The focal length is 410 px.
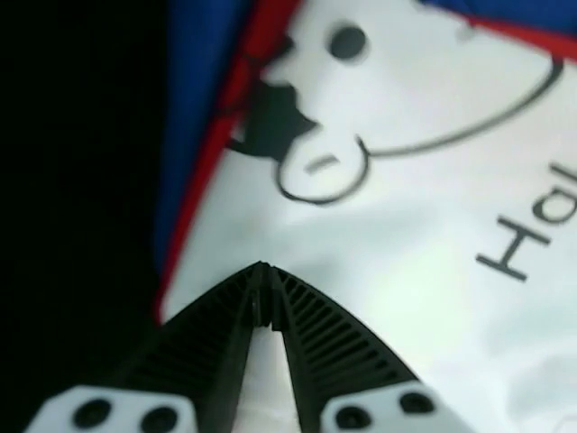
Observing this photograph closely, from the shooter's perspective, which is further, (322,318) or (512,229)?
(512,229)

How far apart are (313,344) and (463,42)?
0.126 meters

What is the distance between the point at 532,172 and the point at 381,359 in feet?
0.345

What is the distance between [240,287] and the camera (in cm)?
11.8

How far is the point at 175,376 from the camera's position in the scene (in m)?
0.086

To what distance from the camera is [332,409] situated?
7.6 centimetres

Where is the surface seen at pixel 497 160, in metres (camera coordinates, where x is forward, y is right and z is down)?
(0.151, 0.074, -0.021)

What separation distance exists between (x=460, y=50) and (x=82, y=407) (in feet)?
0.524

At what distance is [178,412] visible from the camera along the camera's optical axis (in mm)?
73

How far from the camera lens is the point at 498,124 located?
153 millimetres

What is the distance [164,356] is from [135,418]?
0.019 m

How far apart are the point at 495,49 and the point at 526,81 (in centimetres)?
1.7

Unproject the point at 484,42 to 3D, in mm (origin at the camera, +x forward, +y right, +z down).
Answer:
(153, 70, -65)

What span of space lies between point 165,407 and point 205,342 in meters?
0.023

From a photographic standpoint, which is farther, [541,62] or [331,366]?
[541,62]

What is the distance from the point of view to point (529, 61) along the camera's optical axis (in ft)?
0.497

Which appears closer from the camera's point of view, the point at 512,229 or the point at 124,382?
the point at 124,382

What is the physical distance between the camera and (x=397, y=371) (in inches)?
3.47

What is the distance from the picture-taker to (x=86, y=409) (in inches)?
2.91

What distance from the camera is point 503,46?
15.3 cm

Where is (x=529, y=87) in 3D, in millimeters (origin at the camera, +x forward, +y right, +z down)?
(152, 87, -48)
